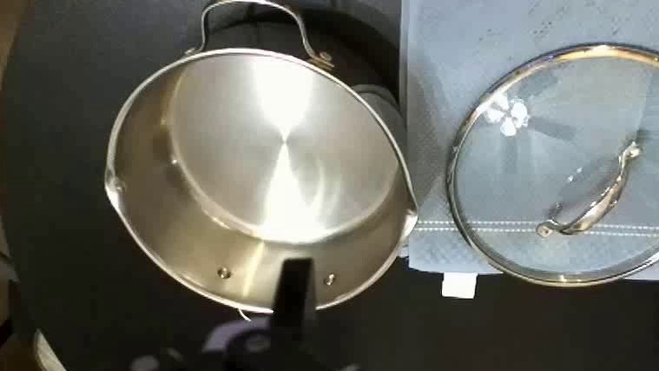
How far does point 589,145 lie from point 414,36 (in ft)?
0.628

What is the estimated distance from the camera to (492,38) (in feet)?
1.776

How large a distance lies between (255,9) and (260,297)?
0.264 metres

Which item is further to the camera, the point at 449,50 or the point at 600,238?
the point at 600,238

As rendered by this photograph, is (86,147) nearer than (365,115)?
No

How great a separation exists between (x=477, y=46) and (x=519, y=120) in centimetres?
8.0

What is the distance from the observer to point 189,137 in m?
0.638

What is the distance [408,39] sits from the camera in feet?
1.817

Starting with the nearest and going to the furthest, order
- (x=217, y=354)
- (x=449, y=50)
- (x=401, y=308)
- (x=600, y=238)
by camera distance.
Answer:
(x=217, y=354), (x=449, y=50), (x=600, y=238), (x=401, y=308)

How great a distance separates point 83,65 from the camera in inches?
24.62

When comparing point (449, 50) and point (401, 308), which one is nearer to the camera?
point (449, 50)

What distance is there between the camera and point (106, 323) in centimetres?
78.6

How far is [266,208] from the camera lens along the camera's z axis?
66.4cm

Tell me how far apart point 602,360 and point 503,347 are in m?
0.116

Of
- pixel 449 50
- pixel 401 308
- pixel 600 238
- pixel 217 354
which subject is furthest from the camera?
pixel 401 308

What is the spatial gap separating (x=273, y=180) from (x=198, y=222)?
87mm

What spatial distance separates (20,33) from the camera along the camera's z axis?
62.0 cm

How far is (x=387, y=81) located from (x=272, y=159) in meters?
0.141

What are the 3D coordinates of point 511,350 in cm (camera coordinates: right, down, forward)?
(21.3, 19.3, 72.1)

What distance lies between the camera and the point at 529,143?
1.917 feet

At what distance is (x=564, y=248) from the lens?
635mm

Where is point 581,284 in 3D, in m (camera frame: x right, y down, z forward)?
(0.262, 0.103, 0.642)

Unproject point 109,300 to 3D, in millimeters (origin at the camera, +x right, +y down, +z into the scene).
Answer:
(-259, 137, 766)
